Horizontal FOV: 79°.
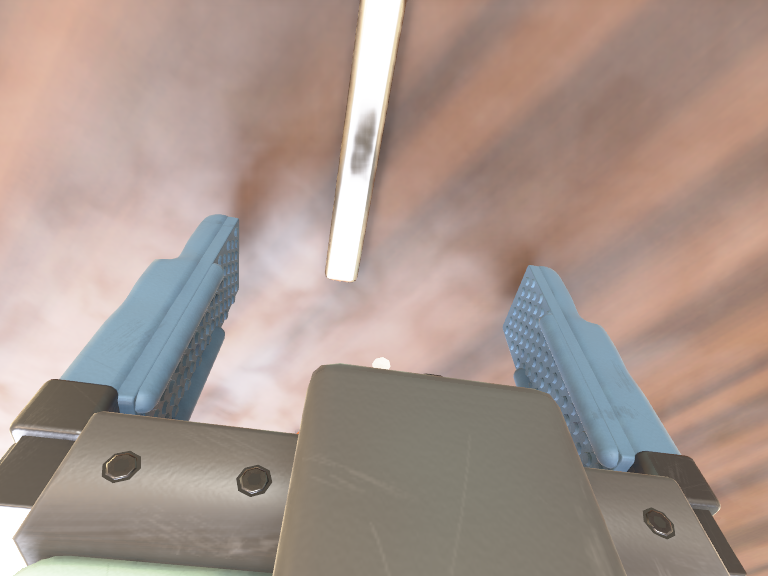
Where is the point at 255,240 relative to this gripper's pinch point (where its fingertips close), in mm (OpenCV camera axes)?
(-44, -13, 6)

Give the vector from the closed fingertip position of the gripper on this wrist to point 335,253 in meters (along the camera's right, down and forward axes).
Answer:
(-0.016, -0.008, 0.003)

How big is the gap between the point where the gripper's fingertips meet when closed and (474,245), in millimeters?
36

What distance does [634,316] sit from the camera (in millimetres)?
183

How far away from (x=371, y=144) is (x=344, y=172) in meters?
0.01

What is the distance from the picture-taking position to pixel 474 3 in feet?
0.41

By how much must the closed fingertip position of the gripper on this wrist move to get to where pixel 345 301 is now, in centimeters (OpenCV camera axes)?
(-1.4, 0.9, 2.1)

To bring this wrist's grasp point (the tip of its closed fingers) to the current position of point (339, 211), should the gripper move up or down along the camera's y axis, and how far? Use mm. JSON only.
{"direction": "up", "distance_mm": 21}

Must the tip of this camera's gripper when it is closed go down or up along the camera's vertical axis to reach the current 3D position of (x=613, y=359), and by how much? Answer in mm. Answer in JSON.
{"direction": "down", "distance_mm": 22}

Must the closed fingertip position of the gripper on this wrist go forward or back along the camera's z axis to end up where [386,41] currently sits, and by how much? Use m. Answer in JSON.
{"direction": "back", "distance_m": 0.034}

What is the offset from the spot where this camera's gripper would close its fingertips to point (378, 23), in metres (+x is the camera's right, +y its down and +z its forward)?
(0.000, -0.065, -0.036)

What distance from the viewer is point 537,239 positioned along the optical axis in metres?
0.16

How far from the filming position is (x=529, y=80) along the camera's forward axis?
0.440ft

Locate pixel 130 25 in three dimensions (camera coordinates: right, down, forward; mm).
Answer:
(-69, -72, 127)

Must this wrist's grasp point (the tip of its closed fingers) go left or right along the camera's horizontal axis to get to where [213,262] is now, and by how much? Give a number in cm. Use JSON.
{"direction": "left", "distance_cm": 4.4}

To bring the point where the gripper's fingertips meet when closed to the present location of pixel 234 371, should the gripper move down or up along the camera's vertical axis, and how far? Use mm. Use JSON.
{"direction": "down", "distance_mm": 40}

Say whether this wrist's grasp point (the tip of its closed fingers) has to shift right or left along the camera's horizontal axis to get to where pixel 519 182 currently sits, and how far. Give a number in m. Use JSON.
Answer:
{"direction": "right", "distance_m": 0.045}

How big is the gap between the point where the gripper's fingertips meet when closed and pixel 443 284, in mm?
29

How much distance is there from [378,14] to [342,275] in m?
0.08
